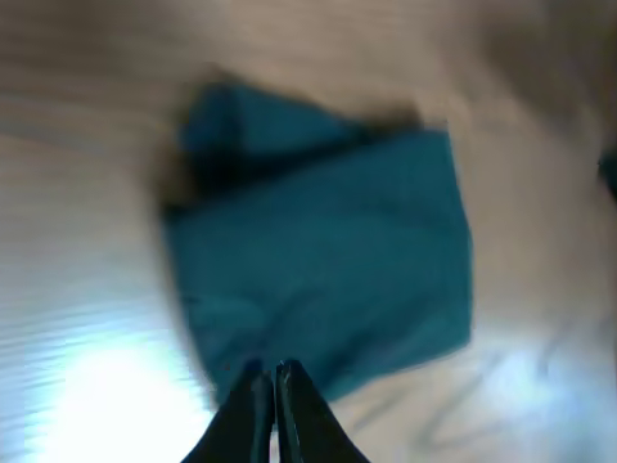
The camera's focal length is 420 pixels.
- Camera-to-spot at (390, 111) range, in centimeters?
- Close to 28.5 centimetres.
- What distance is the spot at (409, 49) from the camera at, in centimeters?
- 29.0 centimetres, roughly.
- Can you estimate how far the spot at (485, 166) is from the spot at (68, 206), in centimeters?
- Looks like 29.1 centimetres.
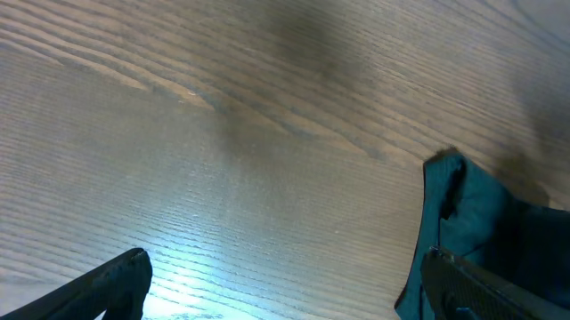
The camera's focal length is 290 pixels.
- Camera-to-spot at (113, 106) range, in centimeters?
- Close to 25.9 centimetres.
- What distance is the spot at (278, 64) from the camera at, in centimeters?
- 28.9 centimetres, roughly.
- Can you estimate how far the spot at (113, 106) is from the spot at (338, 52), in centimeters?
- Looks like 22.4 centimetres.
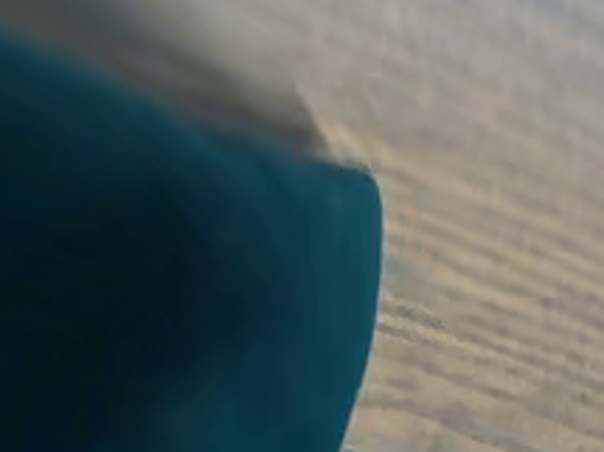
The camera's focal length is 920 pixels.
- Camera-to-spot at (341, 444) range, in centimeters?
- Close to 19.3 centimetres.
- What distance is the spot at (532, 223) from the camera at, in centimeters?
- 23.1 centimetres, roughly.
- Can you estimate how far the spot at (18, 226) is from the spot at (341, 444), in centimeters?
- Looks like 8.1 centimetres.
